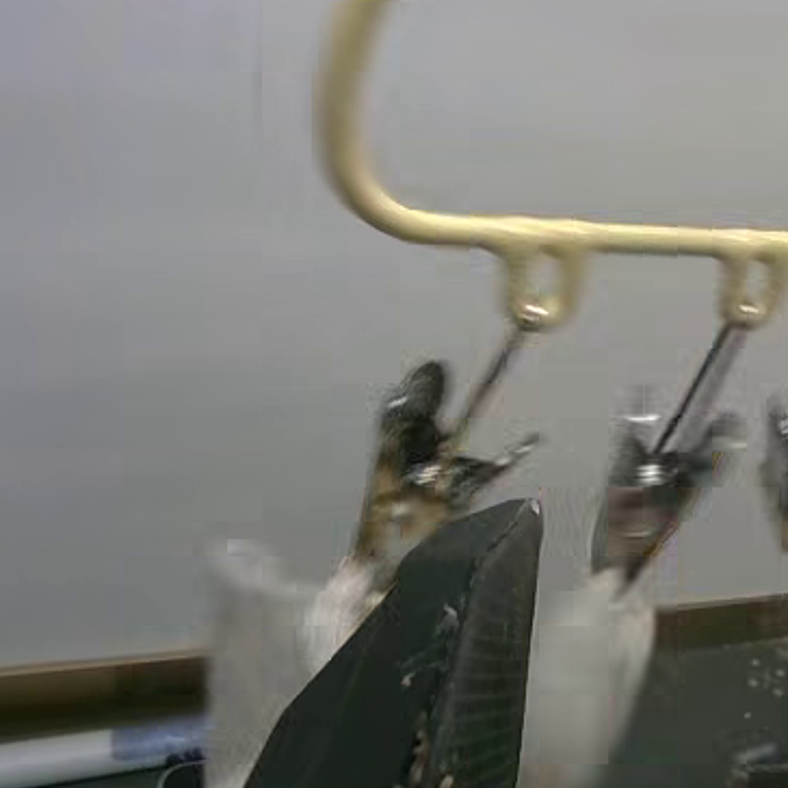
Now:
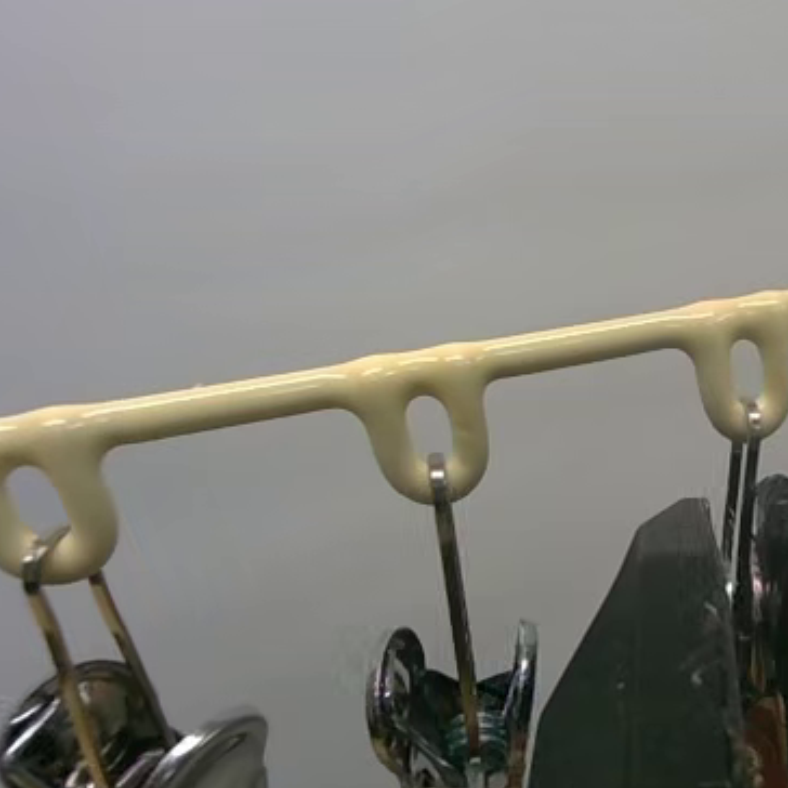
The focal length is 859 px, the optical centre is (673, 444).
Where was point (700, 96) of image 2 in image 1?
out of view
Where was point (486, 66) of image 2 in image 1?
out of view
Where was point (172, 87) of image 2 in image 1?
out of view
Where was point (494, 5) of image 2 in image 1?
out of view
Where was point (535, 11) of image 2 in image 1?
out of view
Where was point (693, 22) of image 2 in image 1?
out of view
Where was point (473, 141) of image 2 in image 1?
out of view
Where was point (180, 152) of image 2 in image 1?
out of view
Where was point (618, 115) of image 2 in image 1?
out of view
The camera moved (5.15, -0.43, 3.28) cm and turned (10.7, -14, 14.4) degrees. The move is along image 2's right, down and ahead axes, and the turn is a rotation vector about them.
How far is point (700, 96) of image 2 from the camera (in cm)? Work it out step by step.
Match in image 1: out of view, so can't triangulate
Estimated depth ~ 63.1 cm
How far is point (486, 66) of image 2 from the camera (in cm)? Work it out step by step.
Match in image 1: out of view, so can't triangulate
Estimated depth ~ 57.8 cm
